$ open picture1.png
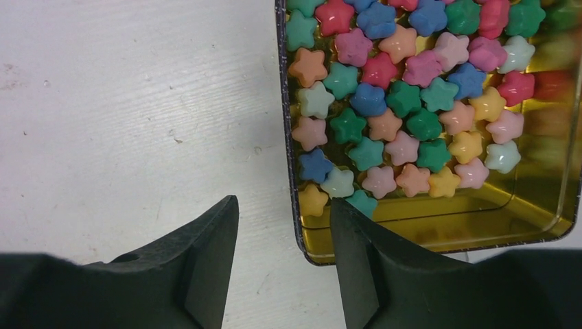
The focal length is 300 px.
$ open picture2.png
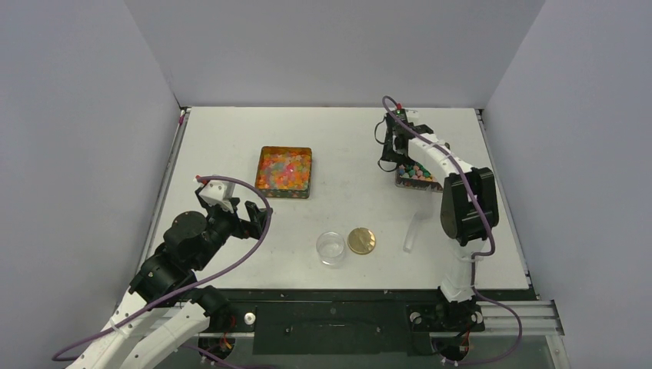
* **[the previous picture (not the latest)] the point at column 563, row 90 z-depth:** 0.18 meters
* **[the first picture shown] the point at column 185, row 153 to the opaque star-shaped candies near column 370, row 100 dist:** 0.13 meters
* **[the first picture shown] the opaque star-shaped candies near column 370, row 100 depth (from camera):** 0.19 meters
